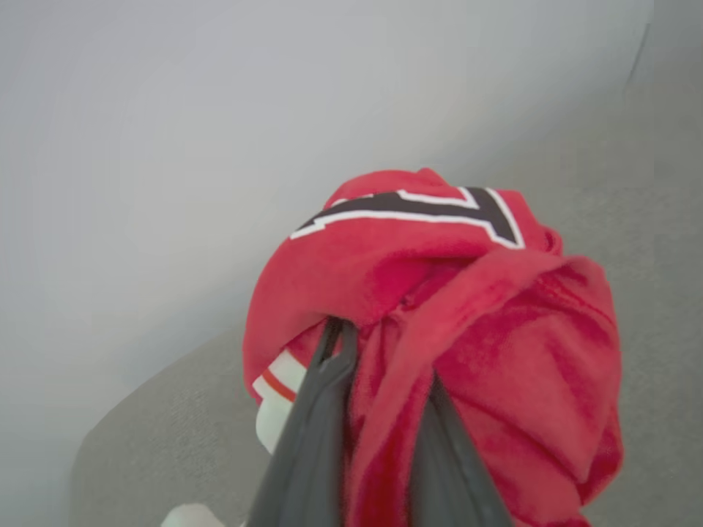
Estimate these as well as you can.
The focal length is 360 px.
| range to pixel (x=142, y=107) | 12.1 inches |
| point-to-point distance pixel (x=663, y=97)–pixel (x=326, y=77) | 14.6 inches |
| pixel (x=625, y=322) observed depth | 10.5 inches |
